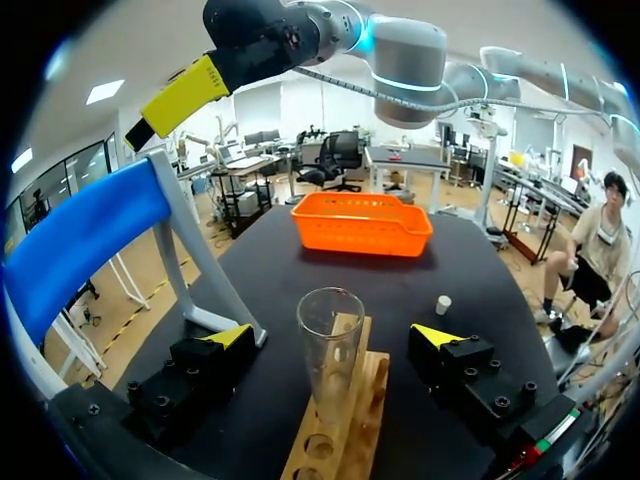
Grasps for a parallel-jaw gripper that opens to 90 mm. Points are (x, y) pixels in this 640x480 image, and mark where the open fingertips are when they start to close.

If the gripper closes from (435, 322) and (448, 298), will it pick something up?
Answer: Yes

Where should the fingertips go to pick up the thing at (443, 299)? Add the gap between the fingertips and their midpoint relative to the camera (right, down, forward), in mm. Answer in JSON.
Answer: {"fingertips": [[429, 303], [452, 314]], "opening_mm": 43, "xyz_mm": [178, 95, 299]}

